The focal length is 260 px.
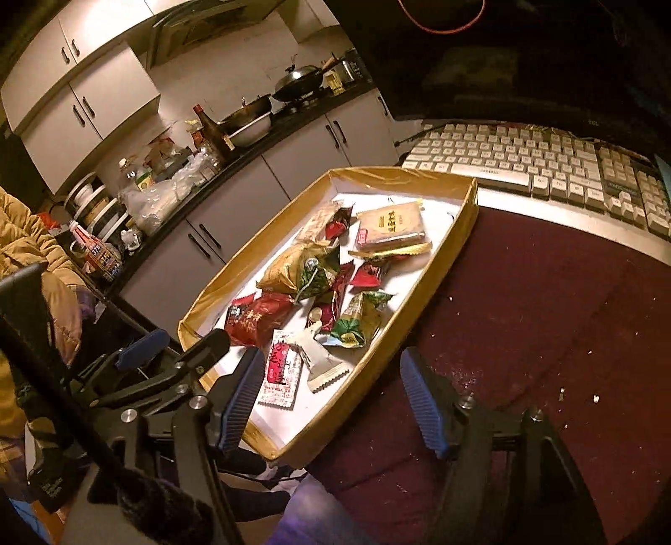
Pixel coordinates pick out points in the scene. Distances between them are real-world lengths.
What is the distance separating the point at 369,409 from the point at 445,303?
10.4cm

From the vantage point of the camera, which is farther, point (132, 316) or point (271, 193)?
point (271, 193)

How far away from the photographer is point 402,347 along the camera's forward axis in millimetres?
191

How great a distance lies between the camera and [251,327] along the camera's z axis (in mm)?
227

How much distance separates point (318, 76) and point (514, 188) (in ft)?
4.391

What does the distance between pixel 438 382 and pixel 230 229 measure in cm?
97.0

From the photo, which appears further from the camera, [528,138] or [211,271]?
[211,271]

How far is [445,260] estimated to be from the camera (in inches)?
7.71

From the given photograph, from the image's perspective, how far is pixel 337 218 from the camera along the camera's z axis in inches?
11.90

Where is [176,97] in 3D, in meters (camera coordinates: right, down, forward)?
(-0.826, -0.980, 0.910)

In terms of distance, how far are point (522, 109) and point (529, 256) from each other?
24.5cm

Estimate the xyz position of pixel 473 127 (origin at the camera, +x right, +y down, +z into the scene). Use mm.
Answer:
(206, -230, 288)

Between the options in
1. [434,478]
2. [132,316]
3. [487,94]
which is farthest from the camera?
[132,316]

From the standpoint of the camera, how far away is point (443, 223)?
256mm

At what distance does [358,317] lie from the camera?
0.614ft

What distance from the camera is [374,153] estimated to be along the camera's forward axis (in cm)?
125.4

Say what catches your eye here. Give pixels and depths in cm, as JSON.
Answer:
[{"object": "white keyboard", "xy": [529, 164], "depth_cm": 21.8}, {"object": "maroon cloth", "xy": [544, 318], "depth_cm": 14.7}, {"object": "red-and-white sachet", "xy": [283, 369], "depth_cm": 20.5}, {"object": "flat pale packet", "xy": [390, 226], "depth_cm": 24.6}]

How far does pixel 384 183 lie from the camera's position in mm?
322
